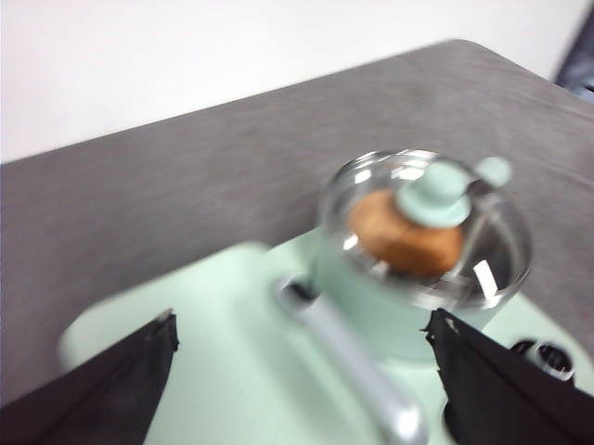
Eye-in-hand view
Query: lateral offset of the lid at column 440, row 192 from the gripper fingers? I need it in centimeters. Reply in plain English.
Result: 9.5 centimetres to the right to line up with the lid at column 440, row 192.
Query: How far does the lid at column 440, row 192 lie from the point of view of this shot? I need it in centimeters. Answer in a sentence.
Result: The depth is 29.8 centimetres.
